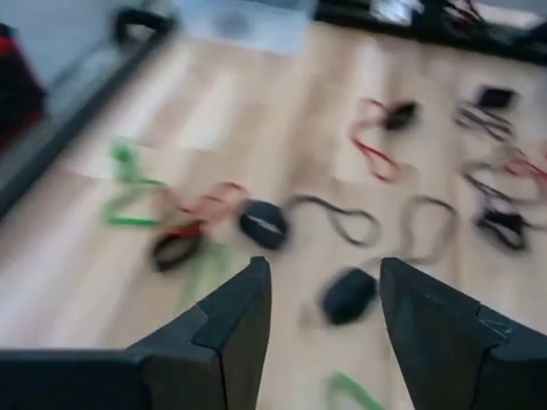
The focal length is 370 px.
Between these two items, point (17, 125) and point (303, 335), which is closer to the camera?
point (303, 335)

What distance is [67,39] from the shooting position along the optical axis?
1974mm

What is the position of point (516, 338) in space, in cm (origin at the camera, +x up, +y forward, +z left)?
(-2.2, 5.9, -4.1)

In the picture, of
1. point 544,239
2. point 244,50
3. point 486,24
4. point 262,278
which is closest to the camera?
point 262,278

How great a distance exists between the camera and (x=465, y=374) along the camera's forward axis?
0.061 metres

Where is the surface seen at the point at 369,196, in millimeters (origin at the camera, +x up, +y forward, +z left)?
(9, 371, -98)

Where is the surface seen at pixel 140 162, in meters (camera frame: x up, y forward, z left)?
(0.044, 0.387, 0.136)

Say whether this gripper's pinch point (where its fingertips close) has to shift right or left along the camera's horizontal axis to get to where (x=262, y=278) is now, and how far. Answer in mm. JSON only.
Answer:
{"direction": "left", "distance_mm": 19}

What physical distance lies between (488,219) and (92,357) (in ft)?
1.249

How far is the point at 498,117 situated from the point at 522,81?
0.109 meters

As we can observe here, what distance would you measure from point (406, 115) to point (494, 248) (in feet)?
0.600

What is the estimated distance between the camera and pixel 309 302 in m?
0.300

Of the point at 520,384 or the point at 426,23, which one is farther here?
the point at 426,23

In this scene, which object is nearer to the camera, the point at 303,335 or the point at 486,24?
the point at 303,335

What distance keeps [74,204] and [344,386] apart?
28.4 centimetres

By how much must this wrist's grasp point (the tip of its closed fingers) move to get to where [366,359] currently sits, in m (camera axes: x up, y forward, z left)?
(-0.096, 0.164, -0.054)

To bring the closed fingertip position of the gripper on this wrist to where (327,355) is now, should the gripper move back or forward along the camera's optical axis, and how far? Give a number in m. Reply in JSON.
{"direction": "forward", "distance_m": 0.166}

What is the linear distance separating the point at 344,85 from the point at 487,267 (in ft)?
0.931

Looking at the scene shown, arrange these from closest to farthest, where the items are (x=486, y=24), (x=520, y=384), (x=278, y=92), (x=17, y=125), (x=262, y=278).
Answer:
(x=520, y=384) < (x=262, y=278) < (x=278, y=92) < (x=486, y=24) < (x=17, y=125)

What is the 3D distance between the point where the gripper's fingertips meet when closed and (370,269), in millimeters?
226

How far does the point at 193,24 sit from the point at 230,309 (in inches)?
21.15

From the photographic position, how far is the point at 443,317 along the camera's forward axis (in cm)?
6.8

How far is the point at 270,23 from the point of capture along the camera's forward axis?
0.490 m

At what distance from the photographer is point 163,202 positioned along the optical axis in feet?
1.163

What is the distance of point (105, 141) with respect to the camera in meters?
0.402

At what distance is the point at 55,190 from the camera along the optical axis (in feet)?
1.180

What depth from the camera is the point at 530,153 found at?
0.419 m
